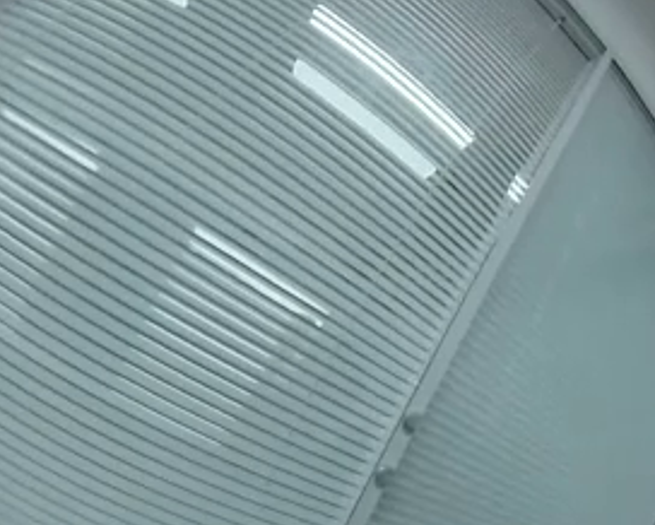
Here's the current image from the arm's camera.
Q: Estimate the real-world distance between the spot at (345,290) and the spot at (333,490). Answer in a sentence.
A: Taking depth into account, the spot at (345,290) and the spot at (333,490) are 33.1 centimeters apart.
Q: what is distance between the spot at (648,167) and the spot at (461,61)
Answer in a sentence.
A: The vector from the spot at (648,167) to the spot at (461,61) has a length of 69.0 centimeters.
Q: As seen in the photo, which lies farther from the camera: the spot at (648,167) or the spot at (345,290)? Answer in a sentence.
A: Of the spot at (648,167) and the spot at (345,290), the one sitting further away is the spot at (648,167).
Q: Distance of the spot at (292,340) relative to the spot at (504,184)? Answer in a sentence.
A: Measured point to point, the spot at (504,184) and the spot at (292,340) are 51.7 centimeters apart.
Q: Checking: how far is the spot at (292,340) from my camera right now? Answer in a sentence.
A: Looking through the camera, the spot at (292,340) is about 56.8 centimeters away.
Q: Do you think the spot at (504,184) or the spot at (350,478) is closer to the camera? Answer in a sentence.
A: In the depth comparison of the spot at (504,184) and the spot at (350,478), the closer one is the spot at (350,478).
Q: Estimate how far from the lens the spot at (333,490) is. Answer in a sentence.
A: The scene depth at the spot at (333,490) is 52.8 centimeters.
Q: What's the depth of the spot at (461,61) in this frame? Answer in a sentence.
A: Judging by eye, the spot at (461,61) is 73.9 centimeters from the camera.
